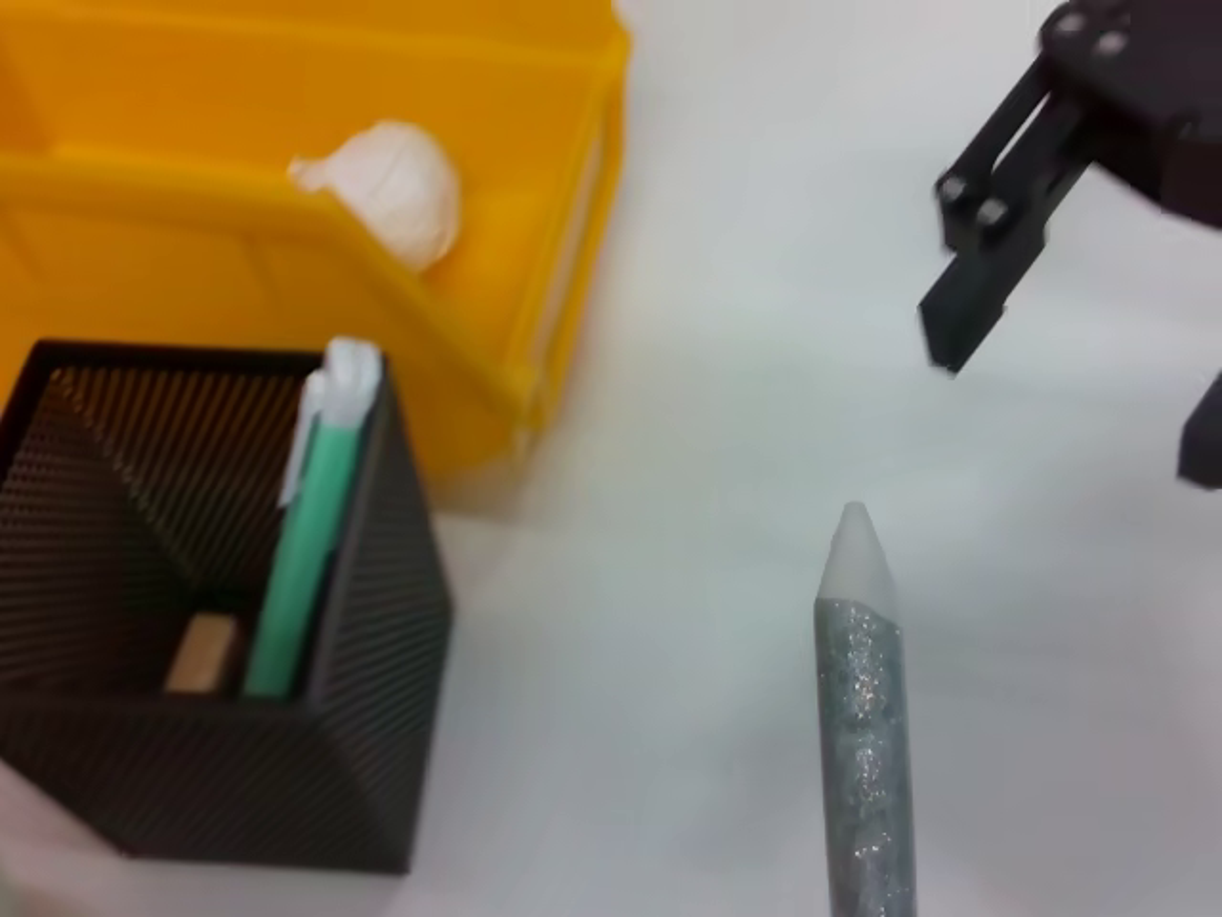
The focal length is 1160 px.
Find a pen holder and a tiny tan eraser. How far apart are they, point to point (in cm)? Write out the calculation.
Pen holder: pixel (142, 453), depth ≈ 26.1 cm
Tiny tan eraser: pixel (205, 650), depth ≈ 28.7 cm
Gap across the image ≈ 4.8 cm
Depth gap = 28.7 - 26.1 = 2.6 cm
Distance = sqrt(gap across the image^2 + depth gap^2) = sqrt(4.8^2 + 2.6^2) = 5.5 cm
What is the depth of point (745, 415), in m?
0.354
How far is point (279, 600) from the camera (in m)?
0.241
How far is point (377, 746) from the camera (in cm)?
23.9
